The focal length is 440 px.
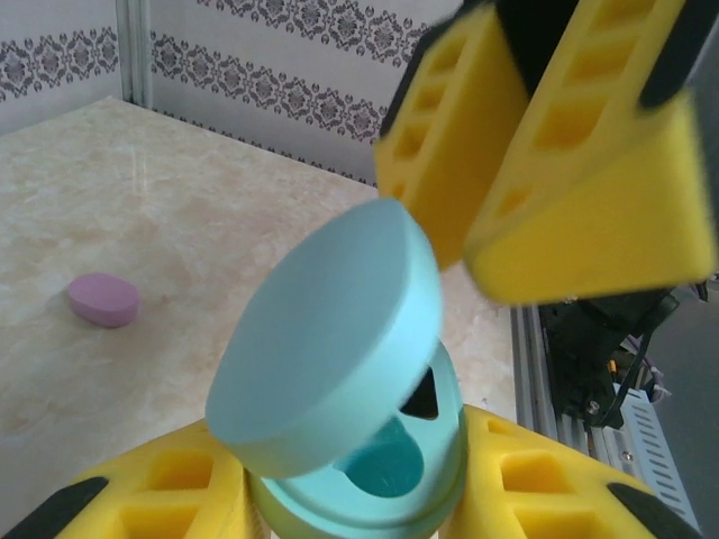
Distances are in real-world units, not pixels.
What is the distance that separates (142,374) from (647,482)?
456 millimetres

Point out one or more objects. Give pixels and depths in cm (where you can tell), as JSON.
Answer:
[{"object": "pink case", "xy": [102, 301], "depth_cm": 37.9}, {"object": "blue charging case", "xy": [336, 337]}]

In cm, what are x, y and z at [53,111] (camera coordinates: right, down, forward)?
(-45.2, -24.5, 66.1)

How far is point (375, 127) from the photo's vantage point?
2.447 ft

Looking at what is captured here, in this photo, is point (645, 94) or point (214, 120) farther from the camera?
point (214, 120)

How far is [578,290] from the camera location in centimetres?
7.8

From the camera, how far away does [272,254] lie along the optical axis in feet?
1.727

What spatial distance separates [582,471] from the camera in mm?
65

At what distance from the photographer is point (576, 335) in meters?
0.481

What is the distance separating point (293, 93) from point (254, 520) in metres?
0.766

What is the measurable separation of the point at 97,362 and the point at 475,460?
37.3cm

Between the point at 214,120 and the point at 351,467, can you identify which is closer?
the point at 351,467

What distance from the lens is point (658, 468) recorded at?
41.2 centimetres

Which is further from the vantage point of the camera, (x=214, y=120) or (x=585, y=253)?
(x=214, y=120)

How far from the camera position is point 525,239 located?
0.073 metres

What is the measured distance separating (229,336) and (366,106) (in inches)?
18.95

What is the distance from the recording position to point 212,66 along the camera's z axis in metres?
0.757

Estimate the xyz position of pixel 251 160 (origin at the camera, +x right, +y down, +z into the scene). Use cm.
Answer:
(-15.9, -17.8, 69.6)
